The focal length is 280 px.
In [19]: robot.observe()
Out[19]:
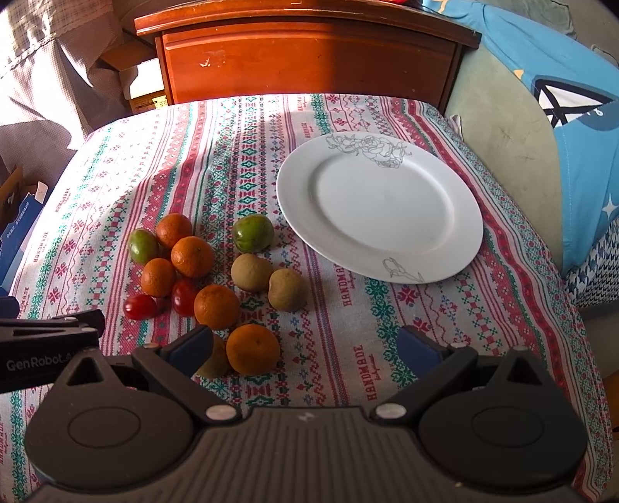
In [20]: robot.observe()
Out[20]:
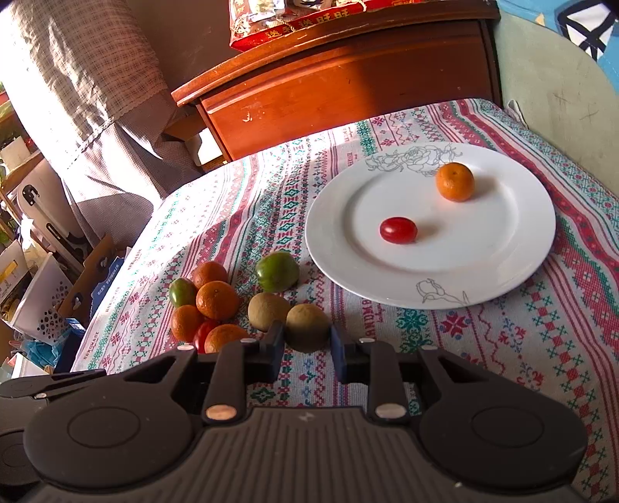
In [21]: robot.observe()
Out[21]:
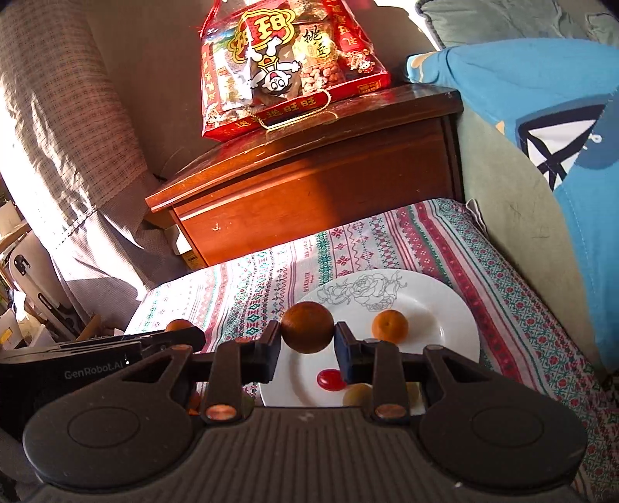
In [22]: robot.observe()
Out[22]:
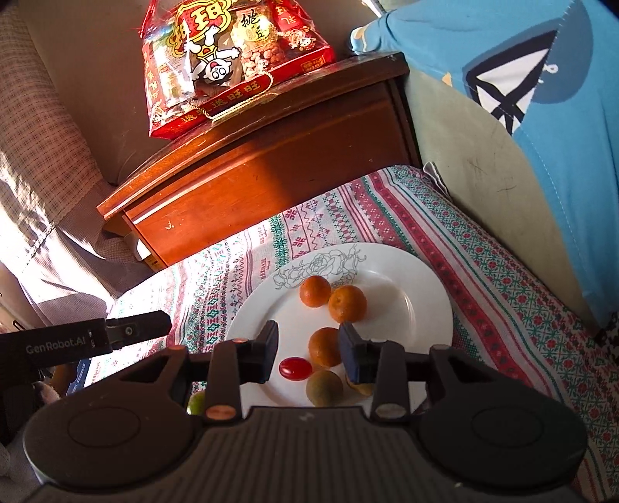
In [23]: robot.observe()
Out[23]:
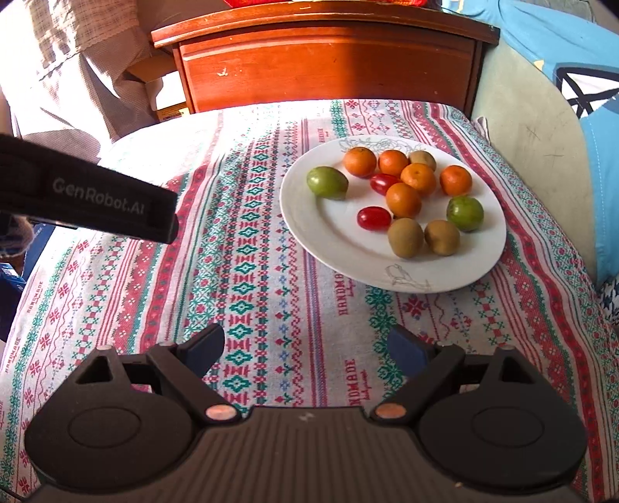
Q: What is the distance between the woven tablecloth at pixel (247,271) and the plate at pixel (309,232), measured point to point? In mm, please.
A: Approximately 54 millimeters.
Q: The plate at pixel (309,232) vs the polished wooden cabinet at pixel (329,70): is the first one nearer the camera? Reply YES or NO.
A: YES.
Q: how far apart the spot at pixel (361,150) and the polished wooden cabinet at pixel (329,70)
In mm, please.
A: Approximately 185 millimeters.
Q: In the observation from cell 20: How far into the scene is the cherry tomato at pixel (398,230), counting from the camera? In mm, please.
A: Approximately 190 millimeters.
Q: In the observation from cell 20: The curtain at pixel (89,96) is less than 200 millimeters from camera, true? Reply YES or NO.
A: NO.
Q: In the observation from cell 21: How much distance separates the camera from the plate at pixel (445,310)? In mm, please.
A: Approximately 243 millimeters.
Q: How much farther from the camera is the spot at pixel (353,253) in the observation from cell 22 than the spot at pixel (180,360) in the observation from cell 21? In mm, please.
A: 209 millimeters.
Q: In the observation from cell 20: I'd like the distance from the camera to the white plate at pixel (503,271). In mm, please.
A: Approximately 141 millimeters.
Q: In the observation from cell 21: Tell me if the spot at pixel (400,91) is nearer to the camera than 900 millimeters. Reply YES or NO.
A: YES.
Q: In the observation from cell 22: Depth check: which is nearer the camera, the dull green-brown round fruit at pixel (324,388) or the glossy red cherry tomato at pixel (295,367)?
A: The dull green-brown round fruit.
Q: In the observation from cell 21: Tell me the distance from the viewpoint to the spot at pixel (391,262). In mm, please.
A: Approximately 338 millimeters.
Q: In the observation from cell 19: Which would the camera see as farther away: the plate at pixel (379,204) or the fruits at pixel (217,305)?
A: The plate.
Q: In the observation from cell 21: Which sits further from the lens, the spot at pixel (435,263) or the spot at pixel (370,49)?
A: The spot at pixel (370,49).
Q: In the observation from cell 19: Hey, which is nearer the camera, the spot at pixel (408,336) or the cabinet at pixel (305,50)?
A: The spot at pixel (408,336).
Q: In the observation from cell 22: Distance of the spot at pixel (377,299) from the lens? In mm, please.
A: Approximately 243 millimeters.
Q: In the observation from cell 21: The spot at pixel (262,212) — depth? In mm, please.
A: Approximately 424 millimeters.
